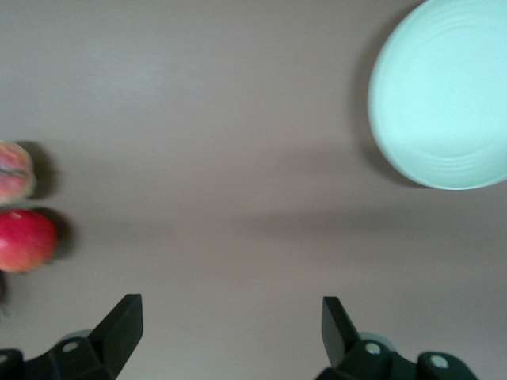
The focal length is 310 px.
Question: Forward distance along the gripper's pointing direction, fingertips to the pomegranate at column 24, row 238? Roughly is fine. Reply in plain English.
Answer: Moving straight along its axis, the tool tip reaches the level of the pomegranate at column 24, row 238 after 0.21 m.

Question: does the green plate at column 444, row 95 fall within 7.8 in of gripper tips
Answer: No.

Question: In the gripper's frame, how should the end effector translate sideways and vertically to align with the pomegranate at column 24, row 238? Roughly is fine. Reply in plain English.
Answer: The sideways and vertical offset from the gripper's axis to the pomegranate at column 24, row 238 is 0.27 m left and 0.02 m down.

